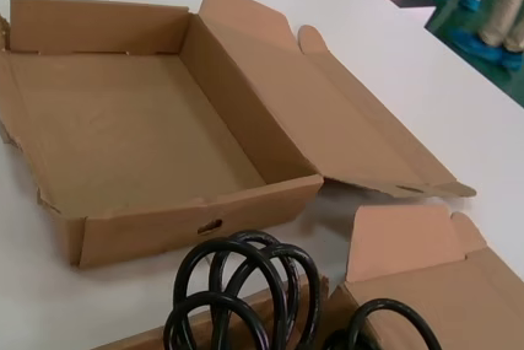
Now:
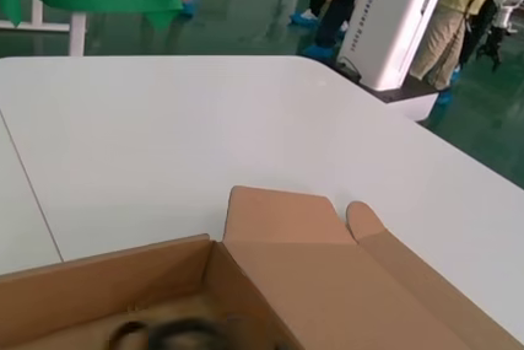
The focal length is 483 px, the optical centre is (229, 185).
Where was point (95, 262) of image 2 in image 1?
[108, 4]
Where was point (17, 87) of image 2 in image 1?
out of view
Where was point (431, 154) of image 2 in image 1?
[390, 19]
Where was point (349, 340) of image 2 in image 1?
[275, 83]
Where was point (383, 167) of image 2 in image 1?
[344, 20]
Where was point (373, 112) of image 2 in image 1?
out of view
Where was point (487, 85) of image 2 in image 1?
[493, 11]
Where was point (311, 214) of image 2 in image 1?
[270, 24]
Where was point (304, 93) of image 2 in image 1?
out of view
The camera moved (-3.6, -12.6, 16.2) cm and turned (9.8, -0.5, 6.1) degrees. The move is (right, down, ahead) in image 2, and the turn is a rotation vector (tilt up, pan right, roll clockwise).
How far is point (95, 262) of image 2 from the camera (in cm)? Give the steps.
Match in image 1: (108, 4)
Lens distortion: small
Corrected for the turn = (108, 4) rotated by (-9.8, 0.5, -6.1) degrees = (104, 106)
Shift in y = 106 - 262 = -156 px
Pixels from centre = 106 - 185 = -79 px
Depth = (focal length · move down - pixels from centre · move ahead) / shift = (483 · (-12.6) - (-79) · 16.2) / (-156) = (-6085.8 - (-1279.8)) / (-156) = -4806 / (-156) = 30.8 cm
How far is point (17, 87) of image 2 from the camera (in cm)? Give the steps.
Match in image 1: out of view, so can't triangulate
Estimated depth ≈ 58.5 cm
